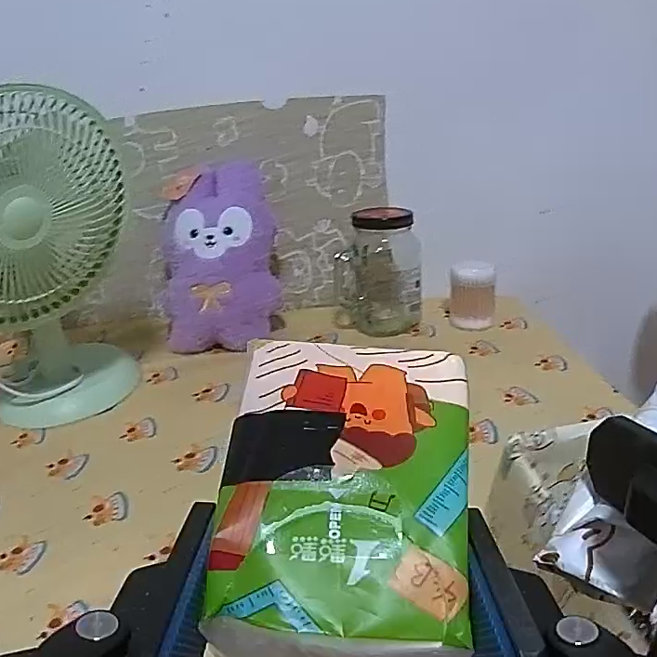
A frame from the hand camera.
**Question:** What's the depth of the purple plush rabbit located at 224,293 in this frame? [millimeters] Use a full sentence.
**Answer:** Relative to the camera, the purple plush rabbit located at 224,293 sits at a depth of 627 mm.

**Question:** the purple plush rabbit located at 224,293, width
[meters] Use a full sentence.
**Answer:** The real-world width of the purple plush rabbit located at 224,293 is close to 0.120 m.

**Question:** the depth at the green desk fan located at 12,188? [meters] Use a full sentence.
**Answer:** The green desk fan located at 12,188 is at a depth of 0.395 m.

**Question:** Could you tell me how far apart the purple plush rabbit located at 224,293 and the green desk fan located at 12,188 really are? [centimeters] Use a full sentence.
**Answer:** The actual distance between the purple plush rabbit located at 224,293 and the green desk fan located at 12,188 is close to 27.8 cm.

